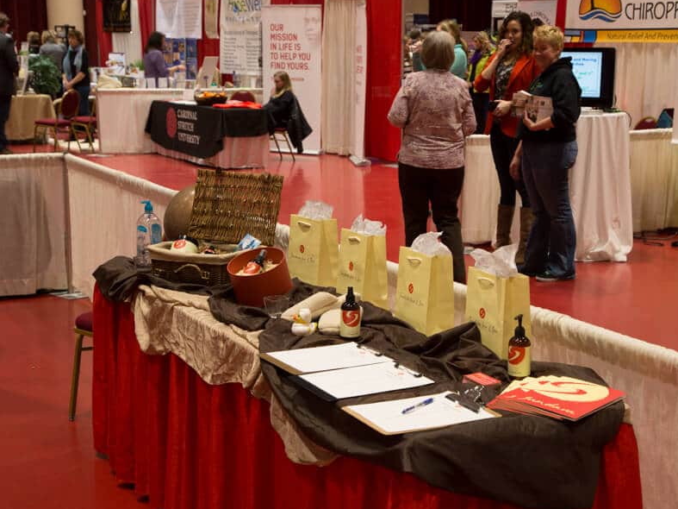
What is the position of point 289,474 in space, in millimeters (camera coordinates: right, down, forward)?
(-115, 514, 2362)

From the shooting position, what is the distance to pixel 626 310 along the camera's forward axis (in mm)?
5221

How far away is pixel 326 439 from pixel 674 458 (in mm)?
711

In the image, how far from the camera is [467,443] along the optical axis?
182 cm

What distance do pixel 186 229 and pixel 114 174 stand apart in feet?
5.82

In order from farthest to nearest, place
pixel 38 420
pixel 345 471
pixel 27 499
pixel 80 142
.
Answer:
pixel 80 142 > pixel 38 420 > pixel 27 499 > pixel 345 471

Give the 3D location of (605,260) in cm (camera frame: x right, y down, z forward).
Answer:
(171, 4, 641)

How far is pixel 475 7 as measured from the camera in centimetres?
2271

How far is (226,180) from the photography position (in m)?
3.45

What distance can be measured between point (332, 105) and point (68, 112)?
2930 mm

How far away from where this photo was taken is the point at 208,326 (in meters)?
2.71

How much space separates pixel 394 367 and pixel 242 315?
612 millimetres

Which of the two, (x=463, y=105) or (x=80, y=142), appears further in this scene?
(x=80, y=142)

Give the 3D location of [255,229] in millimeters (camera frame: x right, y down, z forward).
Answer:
(-281, -85, 3406)

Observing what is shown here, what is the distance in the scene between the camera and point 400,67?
10689 mm

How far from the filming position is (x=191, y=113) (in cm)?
1057

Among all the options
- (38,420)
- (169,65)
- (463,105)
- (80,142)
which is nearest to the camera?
(38,420)

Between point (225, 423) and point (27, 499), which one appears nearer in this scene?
point (225, 423)

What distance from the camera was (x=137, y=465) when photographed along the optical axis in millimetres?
3214

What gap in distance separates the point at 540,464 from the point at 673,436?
374 mm

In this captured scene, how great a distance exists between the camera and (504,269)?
225 centimetres

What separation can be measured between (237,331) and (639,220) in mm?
5256

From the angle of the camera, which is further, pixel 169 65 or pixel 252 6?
pixel 169 65
